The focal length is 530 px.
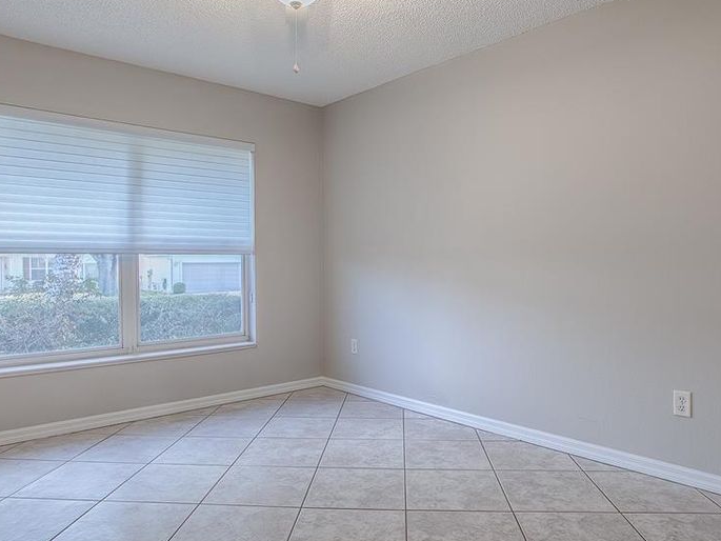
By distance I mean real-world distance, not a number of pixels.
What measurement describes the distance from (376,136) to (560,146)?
1626 mm

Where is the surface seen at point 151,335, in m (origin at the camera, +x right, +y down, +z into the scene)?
(-1.56, 0.48, 3.98)

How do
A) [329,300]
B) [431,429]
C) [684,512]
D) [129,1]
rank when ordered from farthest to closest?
[329,300] → [431,429] → [129,1] → [684,512]

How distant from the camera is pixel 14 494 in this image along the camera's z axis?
2538 millimetres

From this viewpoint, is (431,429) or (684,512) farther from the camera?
(431,429)

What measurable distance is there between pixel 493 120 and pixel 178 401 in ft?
9.85

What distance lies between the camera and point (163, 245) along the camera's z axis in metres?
3.95

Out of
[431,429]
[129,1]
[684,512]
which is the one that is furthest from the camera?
[431,429]

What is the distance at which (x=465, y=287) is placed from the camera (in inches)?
141

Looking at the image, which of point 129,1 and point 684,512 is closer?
point 684,512

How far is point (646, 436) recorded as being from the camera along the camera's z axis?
2681 millimetres

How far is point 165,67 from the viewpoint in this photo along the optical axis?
3.80 metres

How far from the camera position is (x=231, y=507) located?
7.81 feet

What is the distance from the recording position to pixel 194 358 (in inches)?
159

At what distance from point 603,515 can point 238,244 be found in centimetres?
317

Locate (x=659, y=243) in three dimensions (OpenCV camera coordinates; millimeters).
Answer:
(1519, -137, 2625)

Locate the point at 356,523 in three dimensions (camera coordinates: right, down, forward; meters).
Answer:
(-0.02, 1.07, 2.22)

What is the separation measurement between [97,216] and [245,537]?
8.14 feet

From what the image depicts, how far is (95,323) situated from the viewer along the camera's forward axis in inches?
148

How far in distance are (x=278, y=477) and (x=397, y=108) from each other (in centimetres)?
275

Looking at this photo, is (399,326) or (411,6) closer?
(411,6)

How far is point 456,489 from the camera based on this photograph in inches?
100.0

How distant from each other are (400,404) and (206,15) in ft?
9.57
